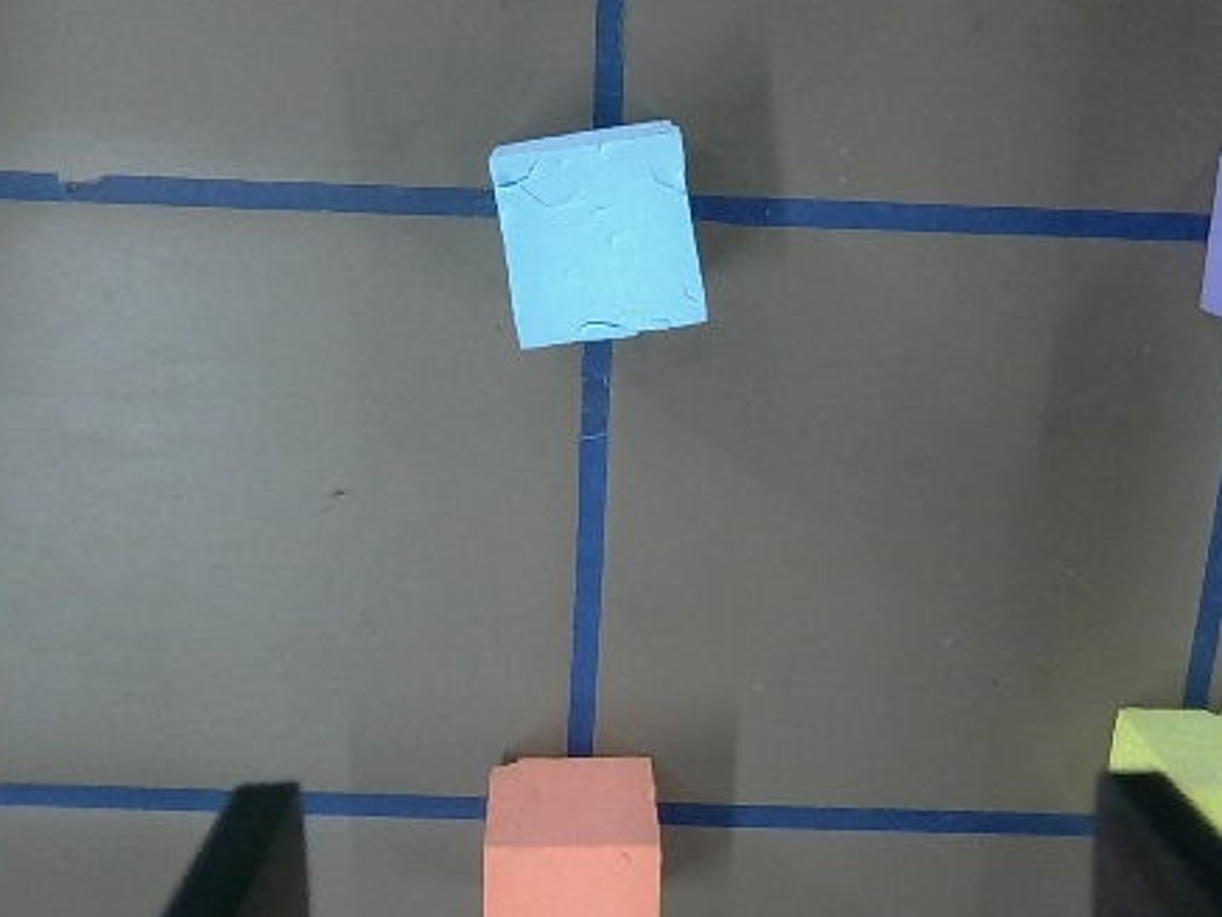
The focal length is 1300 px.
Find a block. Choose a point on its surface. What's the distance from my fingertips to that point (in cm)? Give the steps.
Where the fingertips would meet: pixel (691, 806), depth ≈ 16.0 cm
Block: pixel (574, 870), depth ≈ 45.0 cm
Ahead = object depth − fingertip depth = 45.0 − 16.0 = 29.0 cm
Right of the fingertips ≈ -1.9 cm
Down from the fingertips ≈ 12.7 cm
Straight-line distance = √(ahead² + right² + down²) = √(29.0² + (-1.9)² + 12.7²) = 31.7 cm
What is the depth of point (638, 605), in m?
0.493
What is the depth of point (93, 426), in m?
0.475
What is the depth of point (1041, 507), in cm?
48.6
